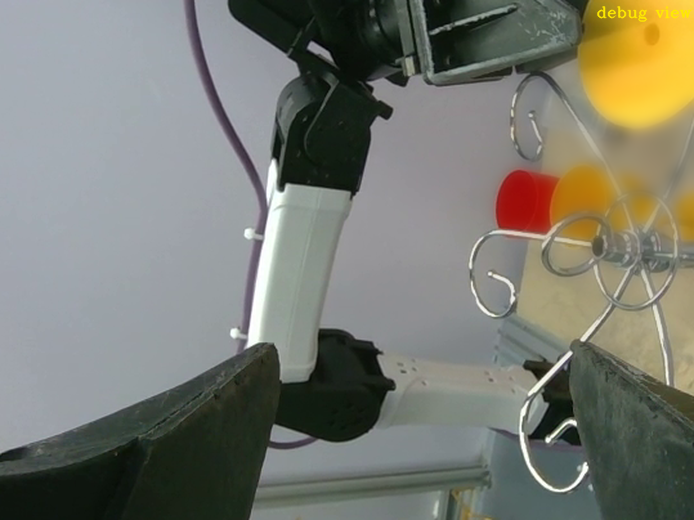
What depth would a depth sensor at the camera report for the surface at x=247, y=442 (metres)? Approx. 0.125 meters.
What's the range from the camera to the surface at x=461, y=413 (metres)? Approx. 0.561 meters.
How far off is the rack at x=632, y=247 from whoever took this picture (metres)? Approx. 0.235 meters.
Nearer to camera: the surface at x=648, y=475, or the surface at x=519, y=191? The surface at x=648, y=475.
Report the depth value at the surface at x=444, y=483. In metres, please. Approx. 0.951 meters.
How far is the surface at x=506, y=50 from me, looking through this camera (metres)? Approx. 0.252 meters.
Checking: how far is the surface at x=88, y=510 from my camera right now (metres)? Approx. 0.070 meters.
